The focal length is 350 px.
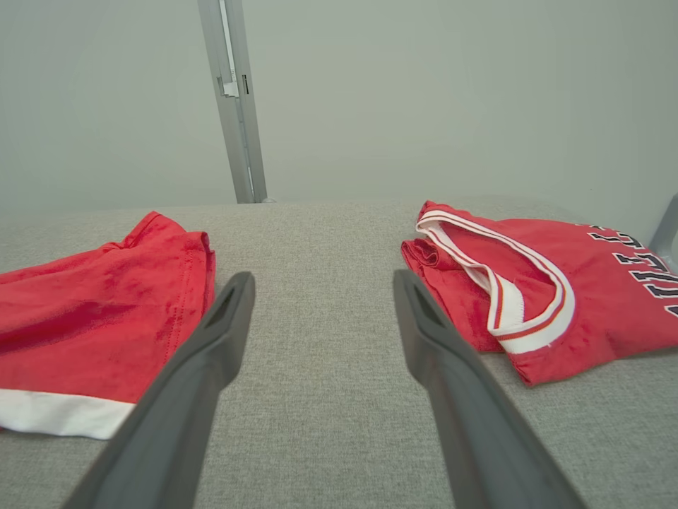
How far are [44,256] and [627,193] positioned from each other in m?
1.065

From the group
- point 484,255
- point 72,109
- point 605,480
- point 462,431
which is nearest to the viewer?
point 462,431

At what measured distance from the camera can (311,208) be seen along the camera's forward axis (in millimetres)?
422

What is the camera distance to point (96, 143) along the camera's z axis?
63.1cm

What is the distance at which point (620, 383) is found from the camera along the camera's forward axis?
0.231 m

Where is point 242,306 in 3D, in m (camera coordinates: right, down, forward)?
(-0.026, 0.014, 0.093)

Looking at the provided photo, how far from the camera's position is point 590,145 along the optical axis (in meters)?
0.719

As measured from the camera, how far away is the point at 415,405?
0.215m

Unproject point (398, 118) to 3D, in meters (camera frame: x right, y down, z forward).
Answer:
(0.112, -0.256, 0.662)

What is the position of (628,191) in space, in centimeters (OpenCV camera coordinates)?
(63.6, -13.9, 79.2)

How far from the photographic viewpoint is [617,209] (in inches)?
32.20

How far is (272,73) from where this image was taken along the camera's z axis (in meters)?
0.606

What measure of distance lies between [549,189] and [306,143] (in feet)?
1.729

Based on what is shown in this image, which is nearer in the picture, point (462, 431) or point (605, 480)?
point (462, 431)

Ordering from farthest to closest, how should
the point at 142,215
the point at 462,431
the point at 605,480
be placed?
1. the point at 142,215
2. the point at 605,480
3. the point at 462,431

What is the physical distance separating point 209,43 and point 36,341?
548 mm

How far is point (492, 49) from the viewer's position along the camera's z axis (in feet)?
1.997

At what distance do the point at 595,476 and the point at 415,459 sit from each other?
0.094 meters

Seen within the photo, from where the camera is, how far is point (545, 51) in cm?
61.5

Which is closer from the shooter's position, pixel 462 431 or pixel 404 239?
pixel 462 431

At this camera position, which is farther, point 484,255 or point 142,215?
point 142,215

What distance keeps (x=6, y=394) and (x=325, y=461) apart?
195 mm

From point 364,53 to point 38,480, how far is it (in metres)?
0.672
